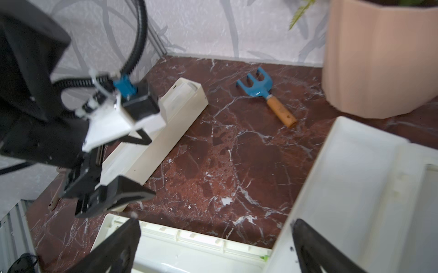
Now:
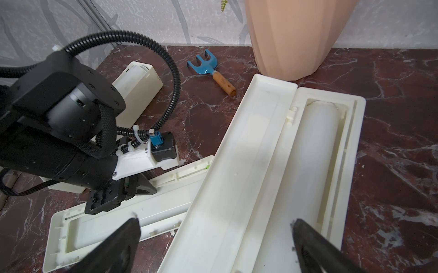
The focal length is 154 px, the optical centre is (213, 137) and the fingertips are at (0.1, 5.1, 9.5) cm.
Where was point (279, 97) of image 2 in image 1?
[374, 152]
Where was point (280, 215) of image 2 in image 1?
out of view
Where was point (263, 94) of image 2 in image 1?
[349, 144]
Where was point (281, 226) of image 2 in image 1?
out of view
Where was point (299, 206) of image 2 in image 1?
out of view
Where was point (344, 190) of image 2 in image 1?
out of view
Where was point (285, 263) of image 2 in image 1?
out of view
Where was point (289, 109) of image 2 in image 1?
[395, 176]
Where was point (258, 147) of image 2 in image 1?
[347, 224]
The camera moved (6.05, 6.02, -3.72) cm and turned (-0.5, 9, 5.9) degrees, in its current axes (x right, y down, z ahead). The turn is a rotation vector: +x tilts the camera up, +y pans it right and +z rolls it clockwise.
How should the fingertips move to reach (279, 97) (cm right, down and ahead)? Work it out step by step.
In image 1: (374, 152)
Lens distortion: small
Corrected for the turn = (374, 152) rotated by (0.5, -9, -5.9) degrees = (331, 135)
Shift in x = 331 - 279 = 52 px
Pixels from centre = 331 - 213 = 118 px
Depth = (focal length × move right - pixels from centre × move ahead) / shift = (154 × 6.05 - 118 × (-3.72)) / 52 = (931.7 - (-438.96)) / 52 = 1370.66 / 52 = 26.4 cm
Right of the camera ≈ 11.2 cm
Down from the camera ≈ -6.4 cm
Offset = (right, down, depth) - fingertips = (11.2, -6.4, 26.4) - (0.1, 5.1, 9.5) = (11.1, -11.5, 16.9) cm
If I closed now, would that point be between the fingertips? no
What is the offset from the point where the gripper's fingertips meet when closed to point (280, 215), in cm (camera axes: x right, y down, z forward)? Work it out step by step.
In image 1: out of view, so can't triangulate
Estimated depth ≈ 19.3 cm
Right of the camera ≈ 8.4 cm
Down from the camera ≈ 9.2 cm
Offset = (right, down, depth) - fingertips = (8.4, 9.2, 19.3) - (0.1, 5.1, 9.5) = (8.3, 4.1, 9.8) cm
If I closed now, would that point be between the fingertips? no
